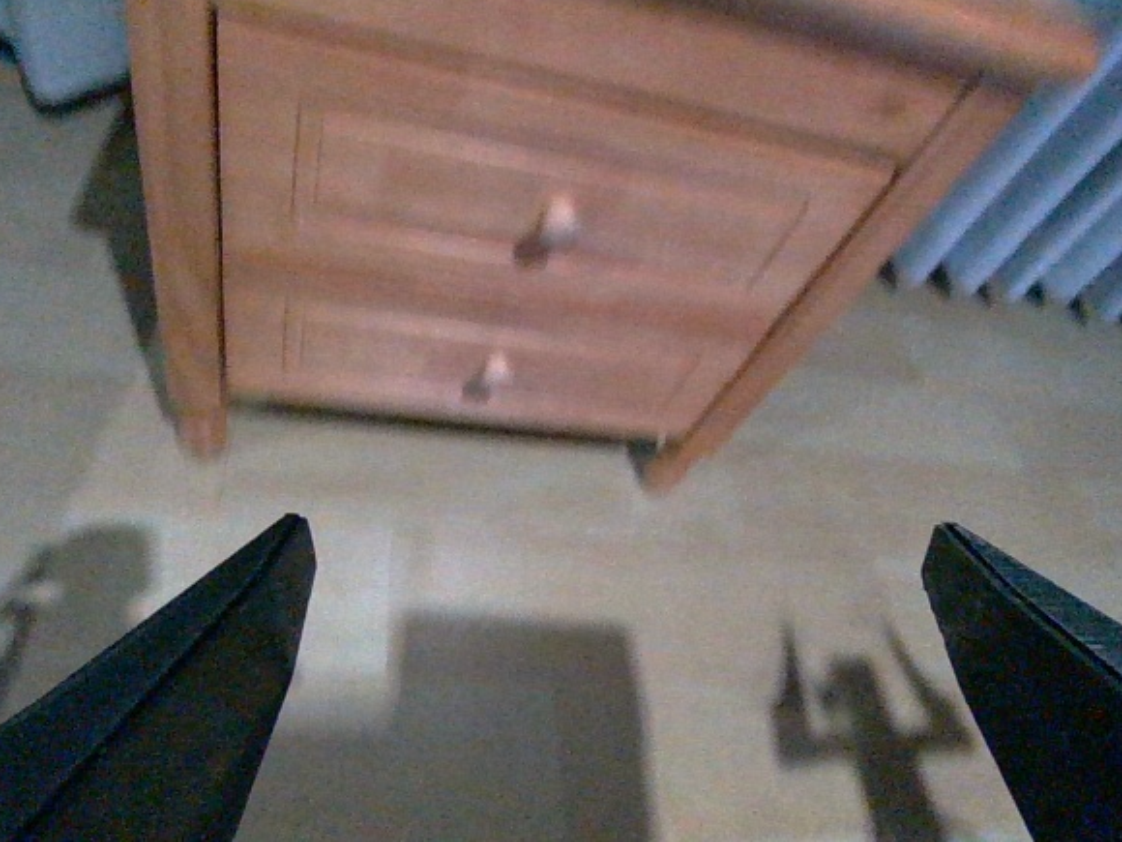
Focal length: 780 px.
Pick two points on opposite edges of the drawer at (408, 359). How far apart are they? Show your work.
Real size: about 34.9 cm
Opposite edges: (228, 336), (709, 399)
Size in the image = sqrt((709 - 228)^2 + (399 - 336)^2) = 485 px
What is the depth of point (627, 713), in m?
0.597
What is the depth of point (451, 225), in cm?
42.1
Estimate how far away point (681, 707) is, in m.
0.612
